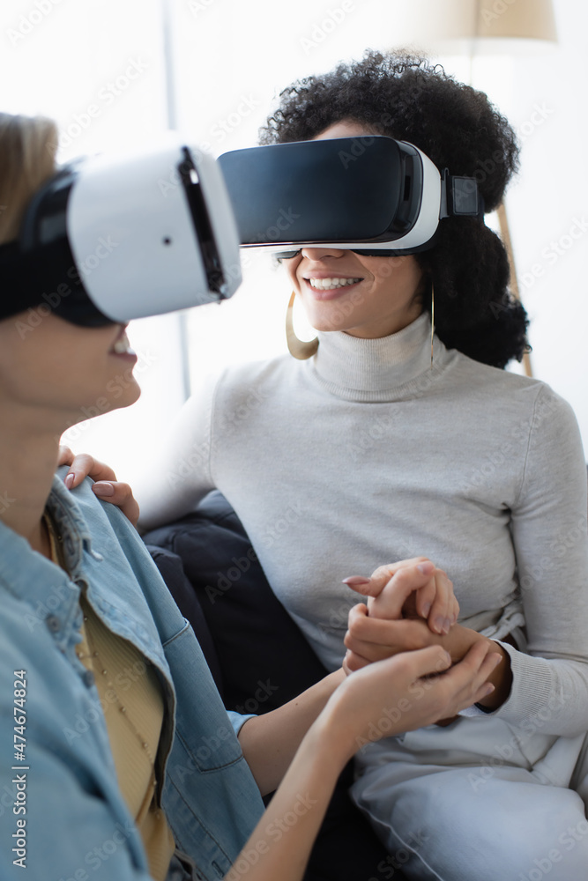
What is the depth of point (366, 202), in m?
0.980
